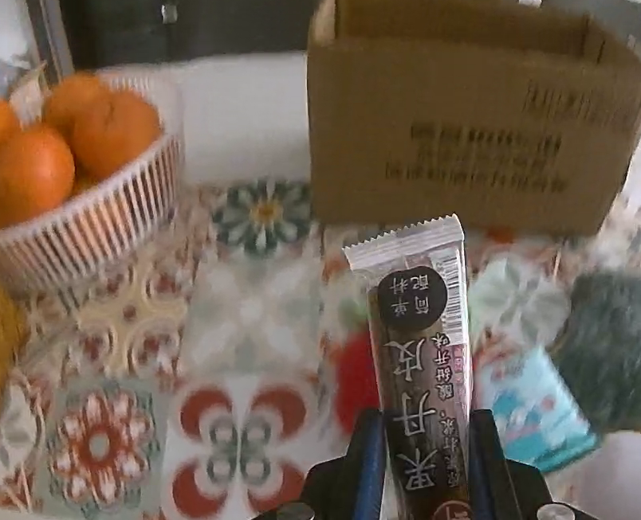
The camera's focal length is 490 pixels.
Which one is less deep in the scene, pixel (464, 105) or the table at (239, 86)?
pixel (464, 105)
Less than 14 centimetres from the camera: is that where the white ribbed basket at (112, 213) is?
Nope
distance from camera to the long snack bar packet at (422, 396), in centimetres? Just the number.
11.4
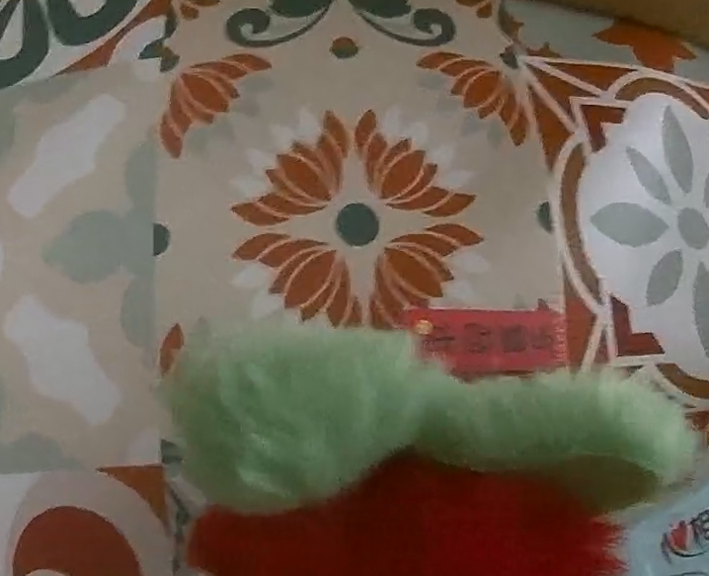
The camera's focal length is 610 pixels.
Which one is less deep in the scene, pixel (579, 62) or pixel (75, 201)?
pixel (75, 201)
Less than 8 centimetres from the camera: is that where the small red tag at (482, 342) is?
Nope
distance from camera to the tablecloth at (18, 283), in centimetres? Just the number.
12.7
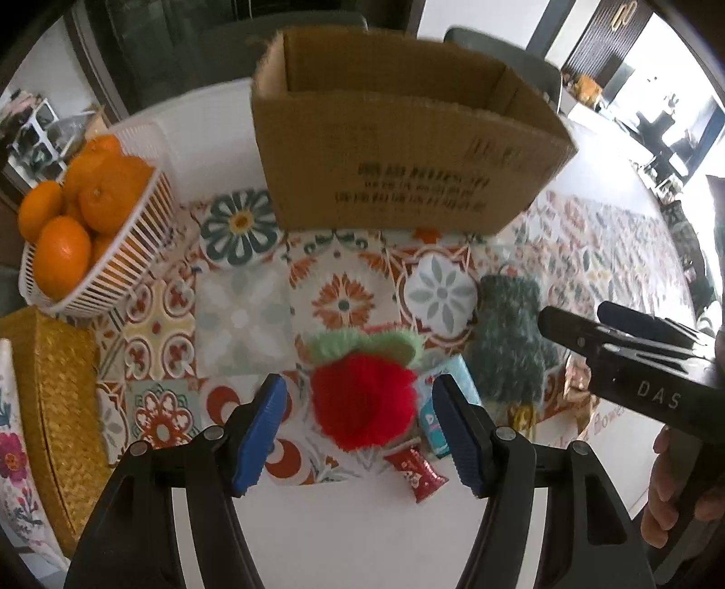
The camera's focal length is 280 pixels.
Which one is less deep in the scene, the red wrapper at (415, 471) or pixel (552, 457)?
pixel (552, 457)
Less than 37 centimetres from the camera: is that where the open cardboard box at (399, 150) is?
Yep
distance from camera to pixel (393, 323), in centimetres? Just the number.
24.0
